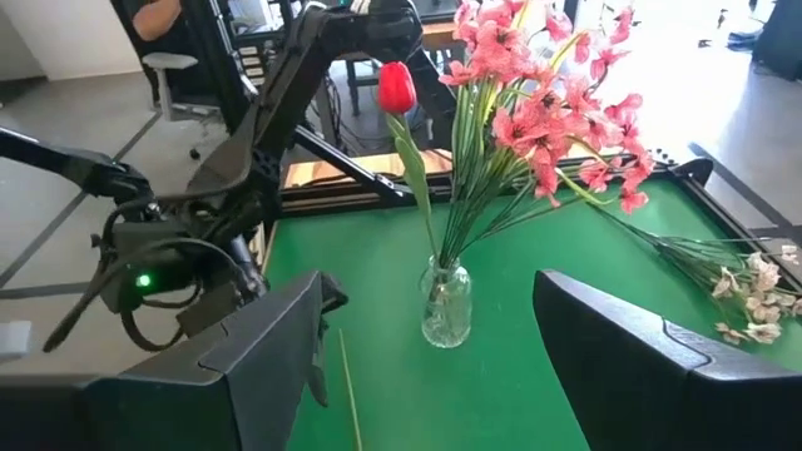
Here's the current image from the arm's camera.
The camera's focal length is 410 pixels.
required jaw opening for the red tulip: 1.3 in.
lens-to-red tulip distance: 14.7 in.
3D dist the blossom at pixel column 765, row 332 to the red tulip at pixel column 396, row 87: 19.6 in.
